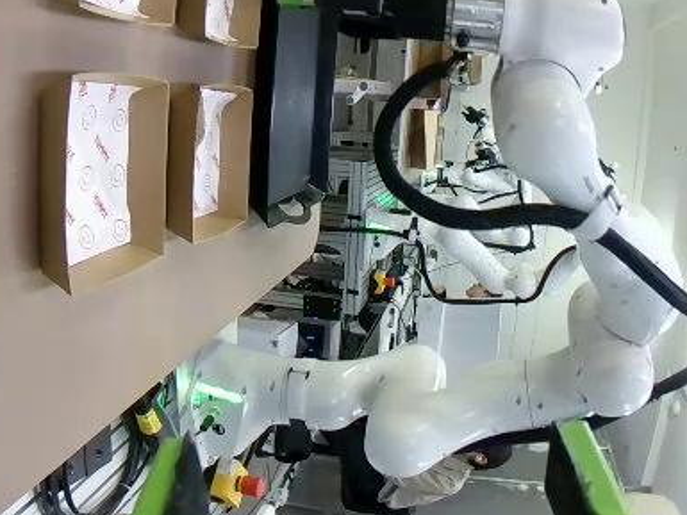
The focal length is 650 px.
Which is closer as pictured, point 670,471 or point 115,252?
point 115,252

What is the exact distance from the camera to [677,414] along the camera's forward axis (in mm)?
4021

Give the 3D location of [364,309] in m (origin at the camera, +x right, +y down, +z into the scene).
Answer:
(0.092, 0.227, 2.823)

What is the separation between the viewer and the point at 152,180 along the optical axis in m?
0.51

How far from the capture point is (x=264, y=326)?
2.37 m

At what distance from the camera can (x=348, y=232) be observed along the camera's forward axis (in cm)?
246.3

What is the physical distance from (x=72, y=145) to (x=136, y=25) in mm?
136

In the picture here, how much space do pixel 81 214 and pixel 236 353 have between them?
0.64 meters

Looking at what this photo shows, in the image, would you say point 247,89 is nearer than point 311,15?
Yes

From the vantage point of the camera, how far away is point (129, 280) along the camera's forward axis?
53.8 centimetres

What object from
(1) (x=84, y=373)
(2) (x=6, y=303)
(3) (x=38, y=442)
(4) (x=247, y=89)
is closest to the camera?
(2) (x=6, y=303)

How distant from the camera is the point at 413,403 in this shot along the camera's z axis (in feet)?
3.08

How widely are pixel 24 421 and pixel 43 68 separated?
0.24 meters

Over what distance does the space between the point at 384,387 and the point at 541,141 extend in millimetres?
537

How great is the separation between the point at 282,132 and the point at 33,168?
0.50 meters

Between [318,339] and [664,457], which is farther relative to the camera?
[664,457]

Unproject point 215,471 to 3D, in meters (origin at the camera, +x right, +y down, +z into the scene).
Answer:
(-0.232, 0.382, 1.102)

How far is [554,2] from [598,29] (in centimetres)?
5.1

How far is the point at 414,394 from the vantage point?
954 mm

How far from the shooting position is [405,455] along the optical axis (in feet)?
2.98

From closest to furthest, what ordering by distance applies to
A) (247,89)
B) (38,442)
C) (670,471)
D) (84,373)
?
(38,442) → (84,373) → (247,89) → (670,471)

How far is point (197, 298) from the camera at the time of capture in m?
0.68

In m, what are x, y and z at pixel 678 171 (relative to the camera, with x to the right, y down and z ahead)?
(2.506, -0.629, 4.368)
